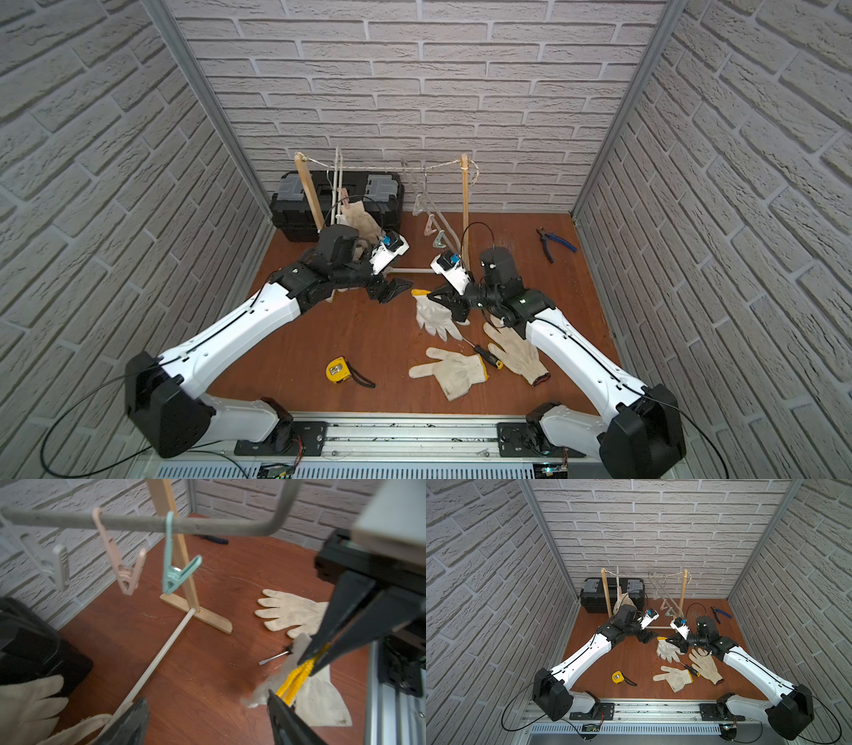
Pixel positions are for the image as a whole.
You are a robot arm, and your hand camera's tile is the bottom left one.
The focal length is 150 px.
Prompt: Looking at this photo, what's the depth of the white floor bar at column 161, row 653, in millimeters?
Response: 346 millimeters

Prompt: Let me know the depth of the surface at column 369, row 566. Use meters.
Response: 0.113 meters

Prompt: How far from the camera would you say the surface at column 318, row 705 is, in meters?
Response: 0.298 meters

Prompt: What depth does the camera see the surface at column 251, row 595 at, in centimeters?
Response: 44.3 centimeters

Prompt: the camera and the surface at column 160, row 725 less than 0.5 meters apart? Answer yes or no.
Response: yes

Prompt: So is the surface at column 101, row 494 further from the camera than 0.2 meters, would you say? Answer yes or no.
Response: yes

